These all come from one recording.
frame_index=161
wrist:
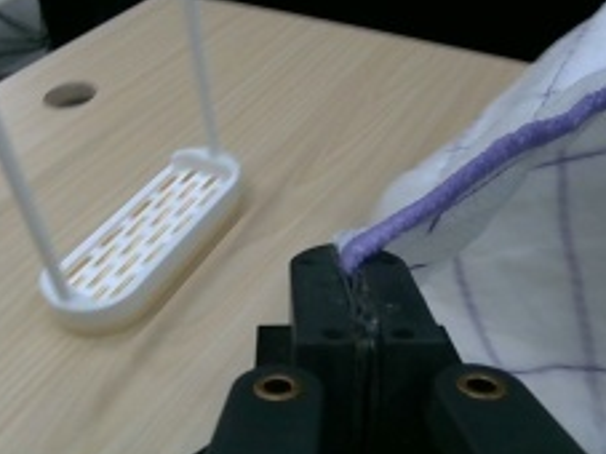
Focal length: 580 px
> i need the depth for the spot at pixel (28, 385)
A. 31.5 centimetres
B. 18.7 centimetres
A. 31.5 centimetres
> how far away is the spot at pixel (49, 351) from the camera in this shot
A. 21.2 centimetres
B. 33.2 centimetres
B. 33.2 centimetres
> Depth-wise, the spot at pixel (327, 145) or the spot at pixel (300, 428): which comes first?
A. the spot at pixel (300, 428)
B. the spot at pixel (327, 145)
A. the spot at pixel (300, 428)
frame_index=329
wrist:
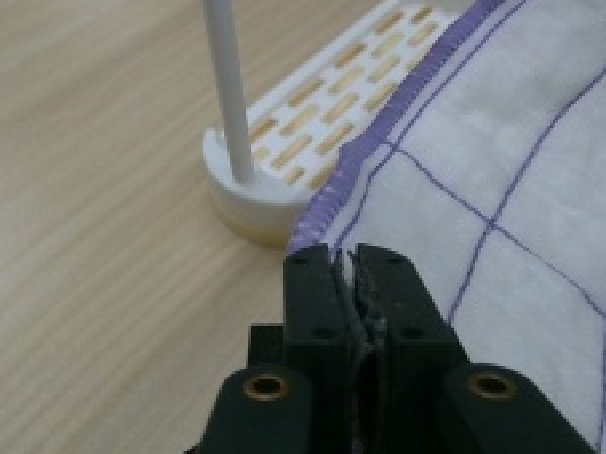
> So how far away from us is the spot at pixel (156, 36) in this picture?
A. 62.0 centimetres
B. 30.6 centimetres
B. 30.6 centimetres
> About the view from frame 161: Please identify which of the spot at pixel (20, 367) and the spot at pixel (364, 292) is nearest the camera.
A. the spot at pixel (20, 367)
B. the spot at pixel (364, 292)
B. the spot at pixel (364, 292)
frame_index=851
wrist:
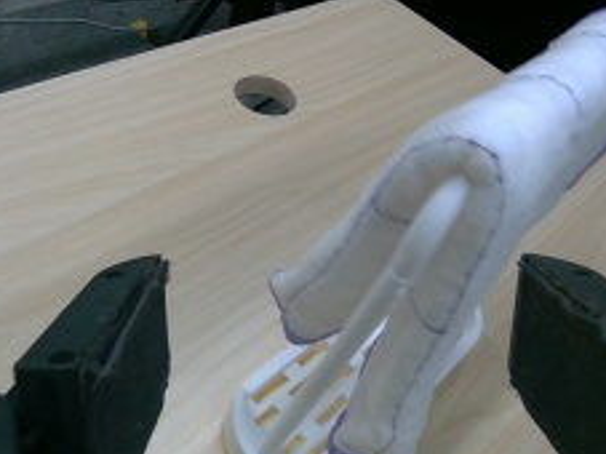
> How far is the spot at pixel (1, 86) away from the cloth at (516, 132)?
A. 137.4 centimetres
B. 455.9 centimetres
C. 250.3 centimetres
A. 137.4 centimetres
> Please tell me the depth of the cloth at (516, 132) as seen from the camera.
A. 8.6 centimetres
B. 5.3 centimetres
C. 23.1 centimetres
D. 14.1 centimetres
D. 14.1 centimetres
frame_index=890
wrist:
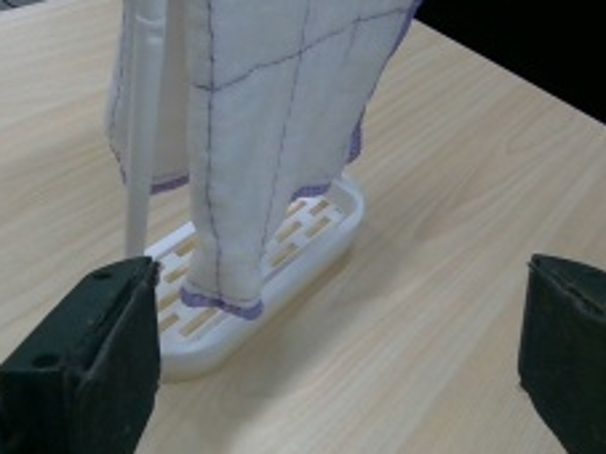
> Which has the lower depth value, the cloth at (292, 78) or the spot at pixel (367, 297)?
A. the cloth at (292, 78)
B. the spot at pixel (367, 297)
A. the cloth at (292, 78)
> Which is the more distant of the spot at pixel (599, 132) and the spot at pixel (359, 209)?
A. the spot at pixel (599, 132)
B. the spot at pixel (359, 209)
A. the spot at pixel (599, 132)
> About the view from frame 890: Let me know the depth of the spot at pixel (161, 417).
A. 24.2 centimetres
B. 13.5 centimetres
A. 24.2 centimetres
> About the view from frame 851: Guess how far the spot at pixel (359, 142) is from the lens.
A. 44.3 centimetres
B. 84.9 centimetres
A. 44.3 centimetres
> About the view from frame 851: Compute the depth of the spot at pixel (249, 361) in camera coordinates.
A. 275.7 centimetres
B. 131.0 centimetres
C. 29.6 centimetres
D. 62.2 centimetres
C. 29.6 centimetres
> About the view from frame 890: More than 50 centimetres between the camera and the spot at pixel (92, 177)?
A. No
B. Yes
A. No
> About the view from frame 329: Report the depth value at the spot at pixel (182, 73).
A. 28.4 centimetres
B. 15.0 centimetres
A. 28.4 centimetres
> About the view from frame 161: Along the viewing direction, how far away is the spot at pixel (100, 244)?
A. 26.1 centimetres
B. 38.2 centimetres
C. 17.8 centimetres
B. 38.2 centimetres
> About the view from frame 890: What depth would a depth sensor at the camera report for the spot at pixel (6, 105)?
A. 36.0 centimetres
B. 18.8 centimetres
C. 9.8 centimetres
A. 36.0 centimetres
